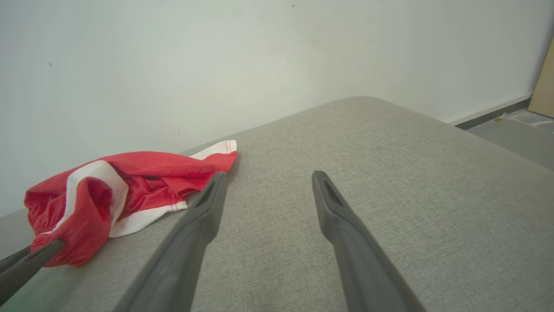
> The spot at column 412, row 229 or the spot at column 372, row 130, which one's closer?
spot at column 412, row 229
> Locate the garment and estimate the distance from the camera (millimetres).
column 142, row 182, 275 millimeters
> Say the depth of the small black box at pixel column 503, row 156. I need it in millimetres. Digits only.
not in the image
